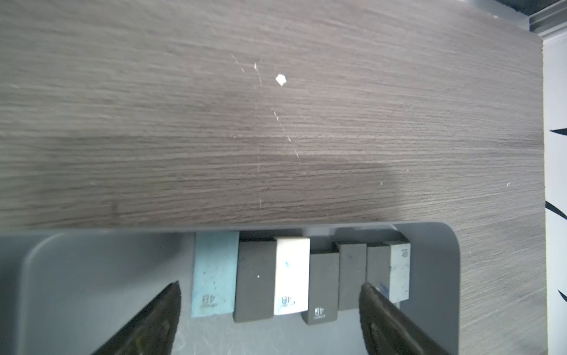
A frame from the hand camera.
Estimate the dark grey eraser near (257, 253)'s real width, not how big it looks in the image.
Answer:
Approximately 2.4 cm.
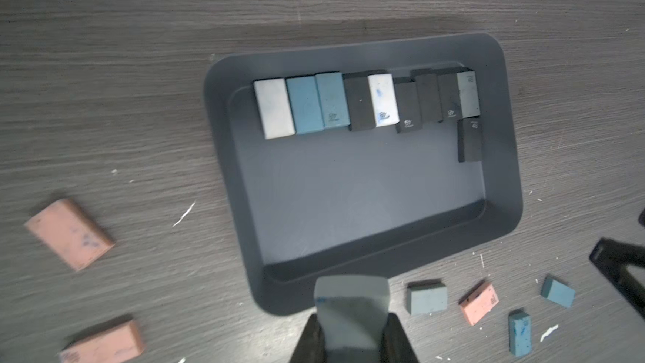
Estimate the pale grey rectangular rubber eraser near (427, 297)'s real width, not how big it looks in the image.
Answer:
Approximately 2.9 cm.
